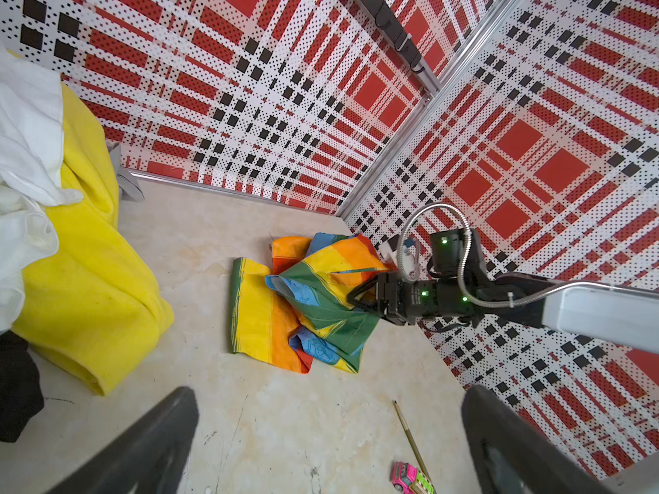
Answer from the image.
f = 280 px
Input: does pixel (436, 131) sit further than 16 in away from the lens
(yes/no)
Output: yes
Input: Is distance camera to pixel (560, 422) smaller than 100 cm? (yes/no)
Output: yes
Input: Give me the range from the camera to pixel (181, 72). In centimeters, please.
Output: approximately 46 cm
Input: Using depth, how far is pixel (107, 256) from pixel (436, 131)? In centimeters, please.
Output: approximately 82 cm
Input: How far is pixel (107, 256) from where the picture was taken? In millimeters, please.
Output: approximately 293 mm
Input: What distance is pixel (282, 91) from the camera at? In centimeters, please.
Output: approximately 58 cm
